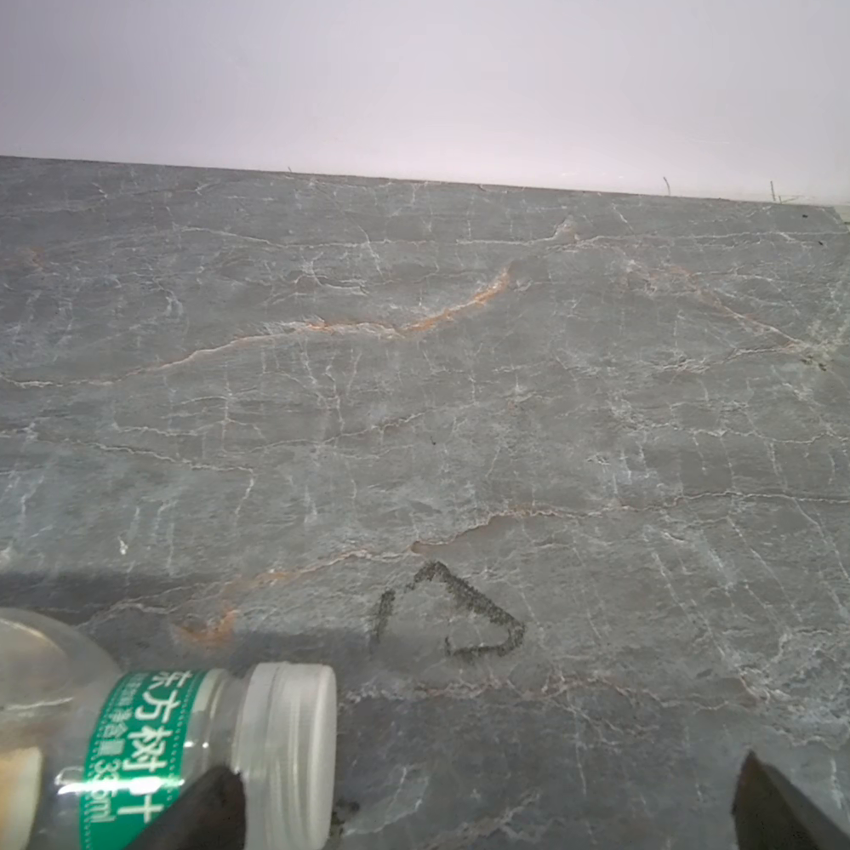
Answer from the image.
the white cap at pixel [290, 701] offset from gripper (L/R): 0.04 m to the left
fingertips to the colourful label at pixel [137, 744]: 0.08 m
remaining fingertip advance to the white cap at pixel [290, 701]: 0.03 m
